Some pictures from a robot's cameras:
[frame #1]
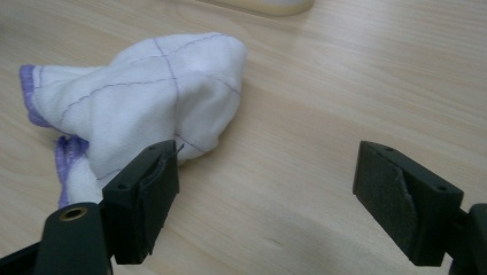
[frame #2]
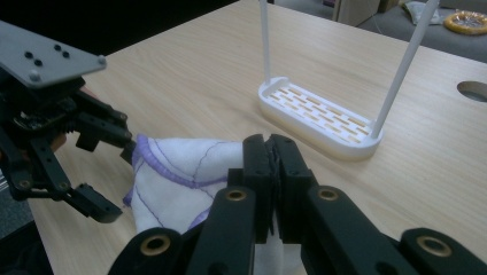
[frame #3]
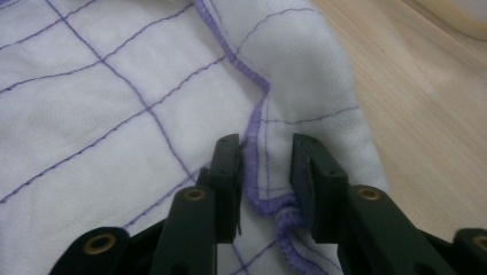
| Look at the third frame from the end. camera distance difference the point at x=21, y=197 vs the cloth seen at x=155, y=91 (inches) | 1.0 |
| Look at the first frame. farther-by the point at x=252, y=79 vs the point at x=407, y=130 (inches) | 1.4 |
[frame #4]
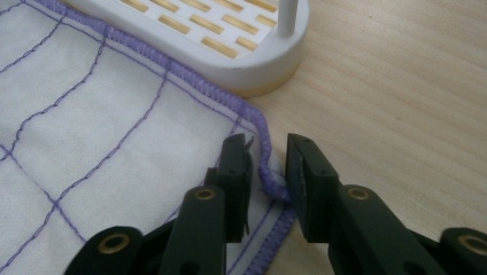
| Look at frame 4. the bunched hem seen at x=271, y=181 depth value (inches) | 3.7 |
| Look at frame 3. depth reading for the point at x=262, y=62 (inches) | 3.9 |
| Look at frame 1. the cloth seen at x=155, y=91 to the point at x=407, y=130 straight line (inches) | 6.2 |
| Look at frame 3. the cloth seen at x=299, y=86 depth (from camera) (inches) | 3.6 |
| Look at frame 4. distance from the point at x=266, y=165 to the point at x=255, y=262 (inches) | 1.6 |
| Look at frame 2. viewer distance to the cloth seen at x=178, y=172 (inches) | 6.6 |
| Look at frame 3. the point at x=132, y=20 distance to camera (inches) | 5.9 |
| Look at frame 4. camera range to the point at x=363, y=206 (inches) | 2.4 |
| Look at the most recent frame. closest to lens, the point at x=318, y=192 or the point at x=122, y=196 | point at x=318, y=192 |
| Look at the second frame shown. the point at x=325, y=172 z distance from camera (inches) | 10.7 |
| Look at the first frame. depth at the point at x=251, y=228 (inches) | 5.3 |
